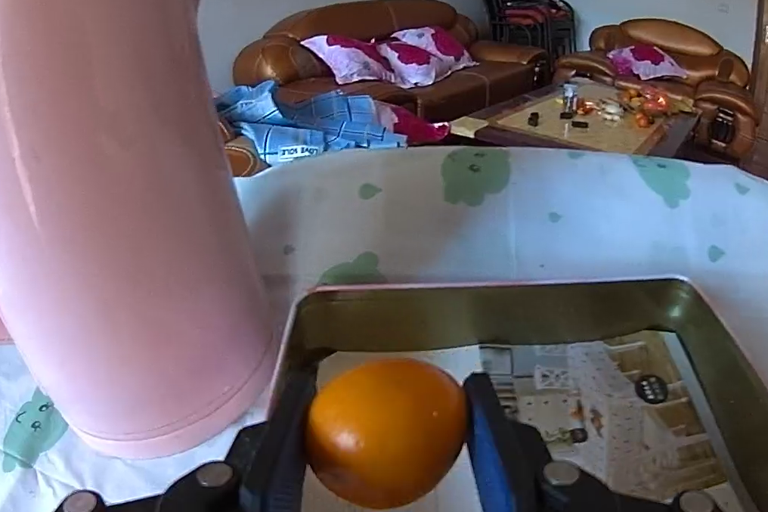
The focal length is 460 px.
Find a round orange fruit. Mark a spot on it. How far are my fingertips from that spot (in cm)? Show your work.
Where the fingertips would meet: pixel (387, 389), depth: about 13.1 cm
Round orange fruit: pixel (386, 426), depth: about 9.1 cm
Ahead = object depth - fingertip depth = 9.1 - 13.1 = -4.0 cm
Right of the fingertips: about 0.0 cm
Down from the fingertips: about -0.3 cm
Distance = sqrt(ahead^2 + right^2 + down^2) = sqrt((-4.0)^2 + 0.0^2 + (-0.3)^2) = 4.0 cm
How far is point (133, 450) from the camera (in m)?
0.182
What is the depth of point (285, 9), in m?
2.445
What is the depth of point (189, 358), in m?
0.182
